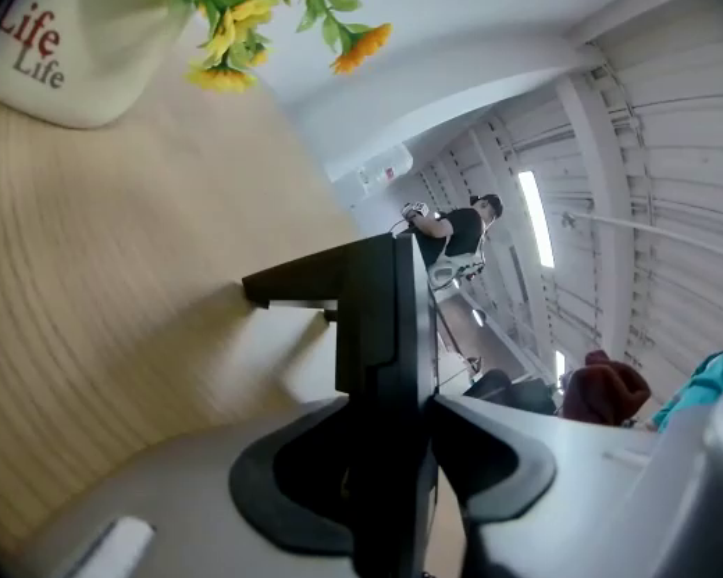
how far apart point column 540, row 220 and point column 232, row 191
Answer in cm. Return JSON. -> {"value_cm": 262.1}
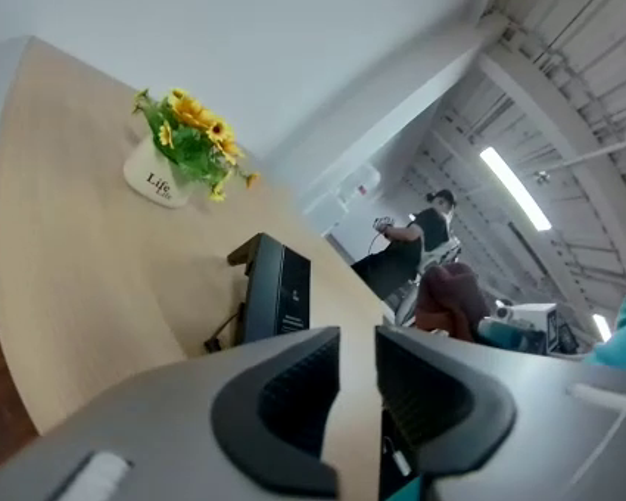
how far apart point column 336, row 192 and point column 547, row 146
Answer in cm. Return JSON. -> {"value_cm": 235.3}
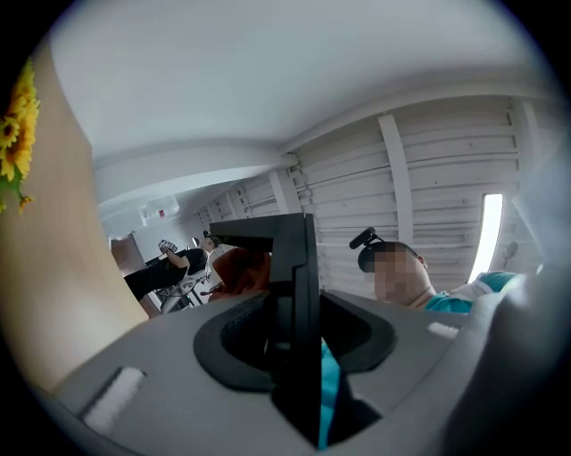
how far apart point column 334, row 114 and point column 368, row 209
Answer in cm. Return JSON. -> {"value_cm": 121.0}
